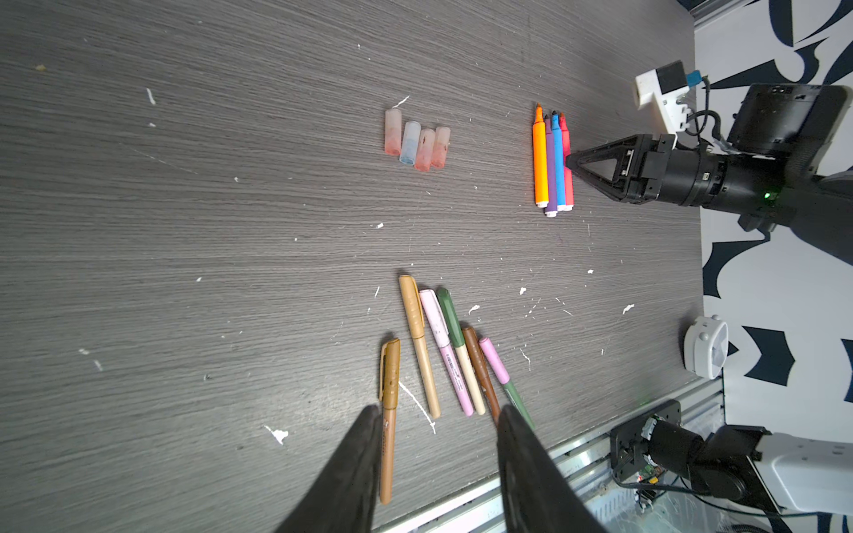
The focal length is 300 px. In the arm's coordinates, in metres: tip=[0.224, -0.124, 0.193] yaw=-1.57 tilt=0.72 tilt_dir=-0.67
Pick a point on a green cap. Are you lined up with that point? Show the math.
Green cap: pixel (445, 302)
Spot straight below the gripper: (329, 333)
Error right in the image ≈ 0.109 m
Error up in the image ≈ 0.022 m
Image right, in the arm's axes = (cos(yaw), sin(yaw)) = (cos(-1.57), sin(-1.57)) = (0.001, -1.000)
Image up, in the arm's axes = (-sin(yaw), cos(yaw)) = (1.000, 0.001)
Move = error right × image right + error up × image up = 0.109 × (0.001, -1.000) + 0.022 × (1.000, 0.001) = (0.022, -0.109) m
Goal = tip + move = (0.224, -0.124) + (0.022, -0.109) = (0.246, -0.233) m
Length of the move = √(0.022² + (-0.109)²) = 0.111 m
Lined up (within 0.02 m)? 0.111 ≥ 0.02, so no
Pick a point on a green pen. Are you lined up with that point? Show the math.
Green pen: pixel (490, 352)
Spot straight below the gripper: (329, 333)
Error right in the image ≈ 0.165 m
Error up in the image ≈ -0.030 m
Image right, in the arm's axes = (cos(yaw), sin(yaw)) = (cos(-1.57), sin(-1.57)) = (0.001, -1.000)
Image up, in the arm's axes = (-sin(yaw), cos(yaw)) = (1.000, 0.001)
Move = error right × image right + error up × image up = 0.165 × (0.001, -1.000) + (-0.030) × (1.000, 0.001) = (-0.030, -0.165) m
Goal = tip + move = (0.224, -0.124) + (-0.030, -0.165) = (0.194, -0.289) m
Length of the move = √((-0.030)² + (-0.165)²) = 0.168 m
Lined up (within 0.02 m)? 0.168 ≥ 0.02, so no
